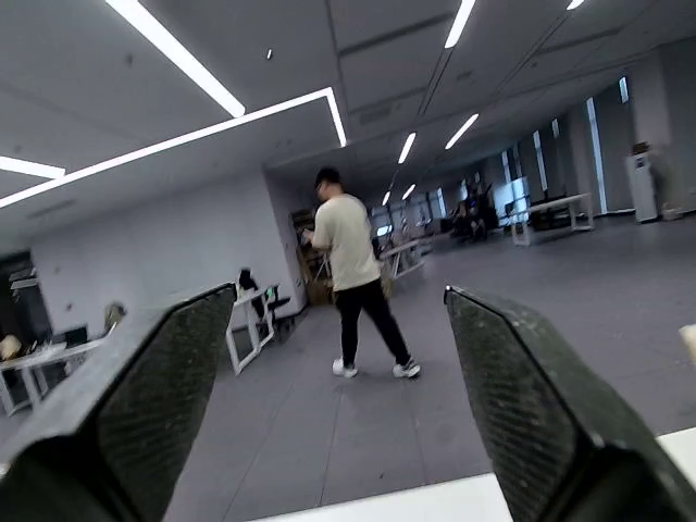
Q1. Depth reading at the point at (171, 382)? Roughly is fine.
A1. 7 cm

Q2. Which is at a greater distance from the camera, the point at (210, 338) or the point at (148, 479)?
A2. the point at (210, 338)

Q3. Is the point at (190, 405) further away from the camera than the point at (611, 405)?
A3. yep

